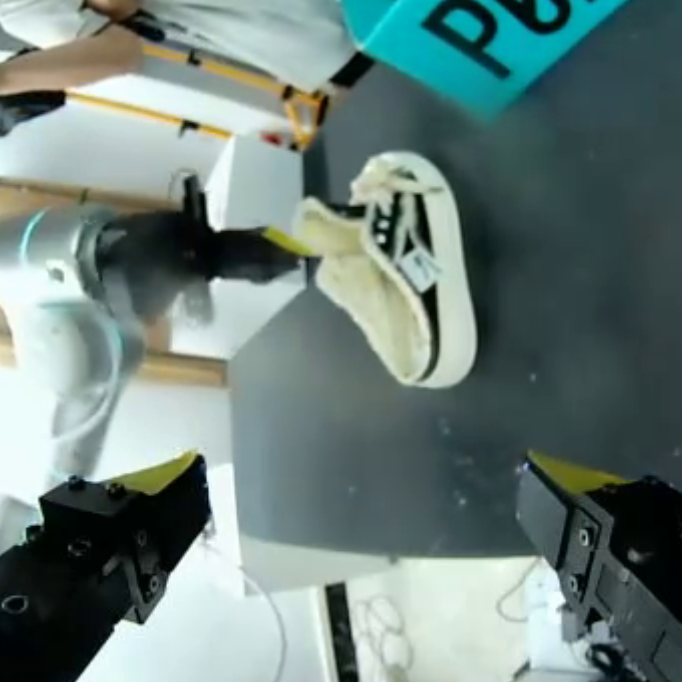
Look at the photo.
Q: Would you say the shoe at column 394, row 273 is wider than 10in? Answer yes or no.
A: No
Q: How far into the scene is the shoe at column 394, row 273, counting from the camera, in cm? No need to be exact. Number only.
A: 34
